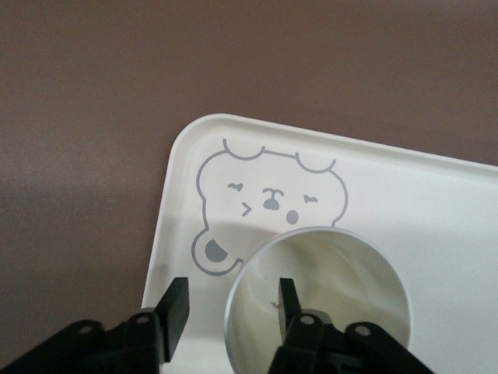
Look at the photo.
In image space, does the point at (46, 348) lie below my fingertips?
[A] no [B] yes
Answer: [B]
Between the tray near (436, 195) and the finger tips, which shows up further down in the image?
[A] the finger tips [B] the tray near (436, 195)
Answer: [A]
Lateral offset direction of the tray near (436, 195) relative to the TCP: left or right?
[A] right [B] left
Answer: [A]
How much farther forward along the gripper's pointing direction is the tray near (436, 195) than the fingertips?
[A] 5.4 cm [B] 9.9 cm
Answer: [A]
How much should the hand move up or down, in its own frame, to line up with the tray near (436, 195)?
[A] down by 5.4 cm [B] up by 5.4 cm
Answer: [B]
